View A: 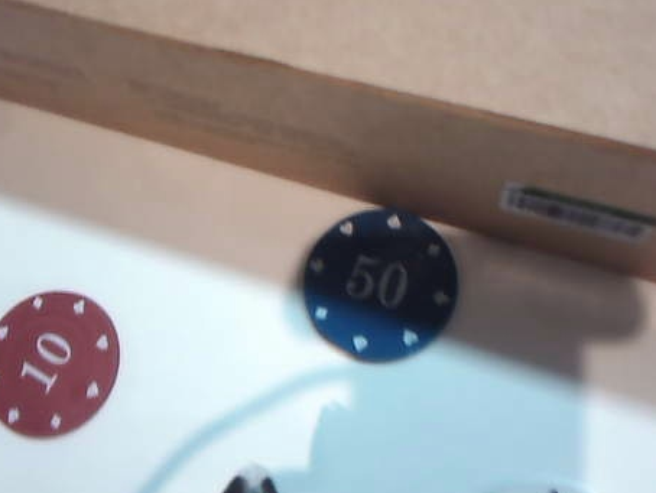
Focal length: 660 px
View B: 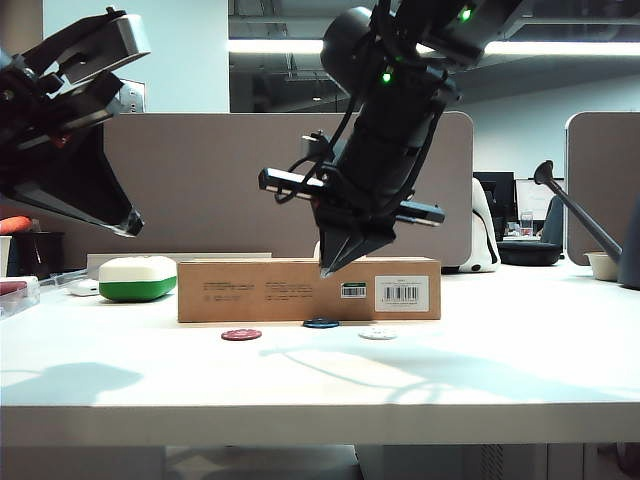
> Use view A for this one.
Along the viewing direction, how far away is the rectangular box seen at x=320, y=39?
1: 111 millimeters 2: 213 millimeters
1
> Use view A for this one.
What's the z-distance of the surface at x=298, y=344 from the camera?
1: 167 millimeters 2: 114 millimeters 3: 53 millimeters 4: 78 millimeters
1
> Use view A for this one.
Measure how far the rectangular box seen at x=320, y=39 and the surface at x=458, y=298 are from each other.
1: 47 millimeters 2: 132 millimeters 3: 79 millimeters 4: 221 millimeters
3
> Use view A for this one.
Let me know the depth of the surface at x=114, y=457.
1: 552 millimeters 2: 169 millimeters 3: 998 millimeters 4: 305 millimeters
2
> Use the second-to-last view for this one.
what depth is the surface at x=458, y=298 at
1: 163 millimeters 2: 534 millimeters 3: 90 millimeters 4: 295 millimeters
1
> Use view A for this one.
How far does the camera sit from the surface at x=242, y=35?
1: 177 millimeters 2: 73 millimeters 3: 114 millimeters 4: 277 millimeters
3
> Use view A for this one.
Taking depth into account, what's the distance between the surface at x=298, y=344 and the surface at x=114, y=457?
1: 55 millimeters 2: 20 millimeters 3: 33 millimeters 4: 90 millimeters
1
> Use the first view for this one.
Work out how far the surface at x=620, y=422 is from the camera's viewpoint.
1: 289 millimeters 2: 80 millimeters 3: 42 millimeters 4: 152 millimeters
4
